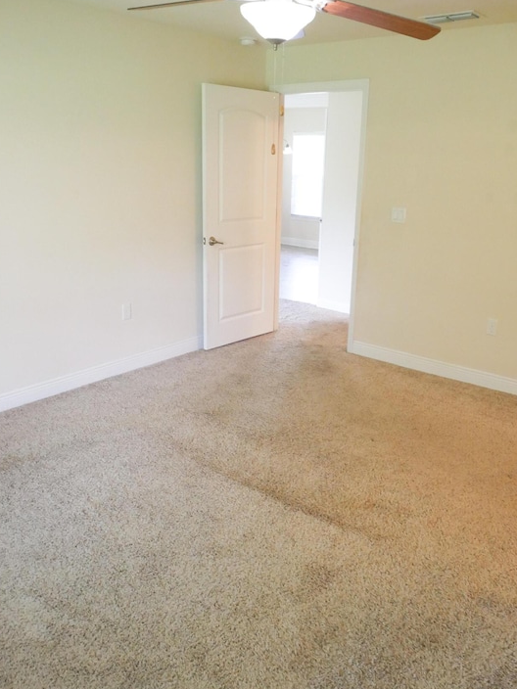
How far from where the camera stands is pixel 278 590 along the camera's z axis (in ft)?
7.42

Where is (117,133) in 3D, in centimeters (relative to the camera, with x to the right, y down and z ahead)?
(-97, -146, 397)

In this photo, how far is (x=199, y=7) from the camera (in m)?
3.43

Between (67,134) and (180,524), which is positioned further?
(67,134)

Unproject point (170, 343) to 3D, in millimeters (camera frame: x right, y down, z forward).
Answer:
(-721, -14, 4782)

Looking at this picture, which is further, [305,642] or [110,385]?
[110,385]

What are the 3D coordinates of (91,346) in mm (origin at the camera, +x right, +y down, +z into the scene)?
(-1204, 16, 4197)

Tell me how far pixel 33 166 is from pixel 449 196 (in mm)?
2846

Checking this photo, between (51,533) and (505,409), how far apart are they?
294 cm

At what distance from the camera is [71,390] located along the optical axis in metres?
4.10

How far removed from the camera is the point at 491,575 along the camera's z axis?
235cm

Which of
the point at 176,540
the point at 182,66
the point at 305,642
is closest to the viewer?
the point at 305,642

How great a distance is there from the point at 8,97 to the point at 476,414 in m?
3.51

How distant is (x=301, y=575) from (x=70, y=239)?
8.69 feet

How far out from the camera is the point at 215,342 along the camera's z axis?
496cm

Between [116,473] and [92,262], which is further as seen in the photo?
[92,262]

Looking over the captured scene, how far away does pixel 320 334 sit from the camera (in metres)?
5.47

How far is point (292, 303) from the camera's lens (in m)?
6.58

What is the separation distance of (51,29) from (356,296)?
291cm

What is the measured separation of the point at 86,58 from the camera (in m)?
3.68

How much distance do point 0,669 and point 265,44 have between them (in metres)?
4.54

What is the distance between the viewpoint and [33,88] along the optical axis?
3.46 meters

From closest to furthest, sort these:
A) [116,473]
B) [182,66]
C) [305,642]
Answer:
[305,642], [116,473], [182,66]
